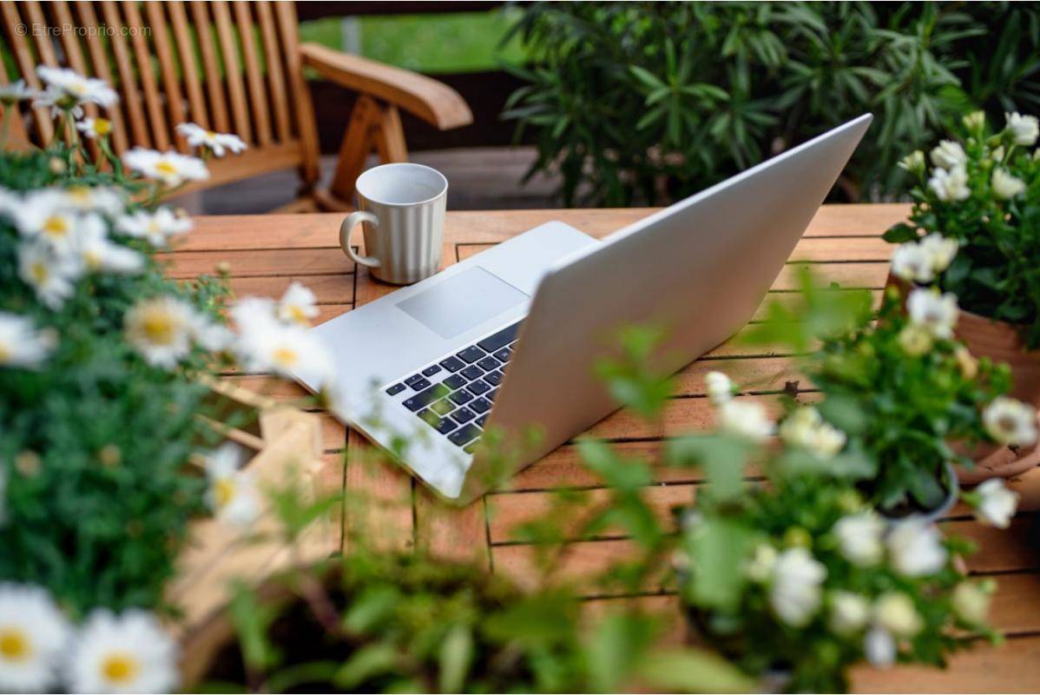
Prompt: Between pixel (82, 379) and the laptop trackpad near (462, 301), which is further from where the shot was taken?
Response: the laptop trackpad near (462, 301)

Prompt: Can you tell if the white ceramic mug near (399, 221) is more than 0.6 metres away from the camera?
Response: yep

